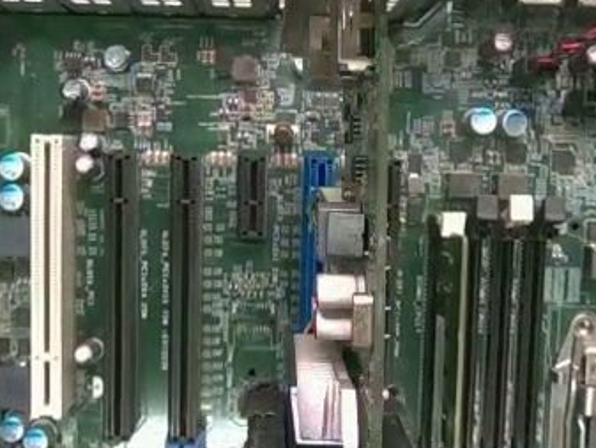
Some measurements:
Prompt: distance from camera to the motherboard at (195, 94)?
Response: Depth: 0.216 metres.

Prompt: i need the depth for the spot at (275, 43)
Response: About 0.216 metres from the camera.

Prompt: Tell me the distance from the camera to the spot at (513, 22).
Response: I'd say 0.217 metres.

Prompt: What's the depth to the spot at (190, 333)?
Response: It's 0.220 metres away.

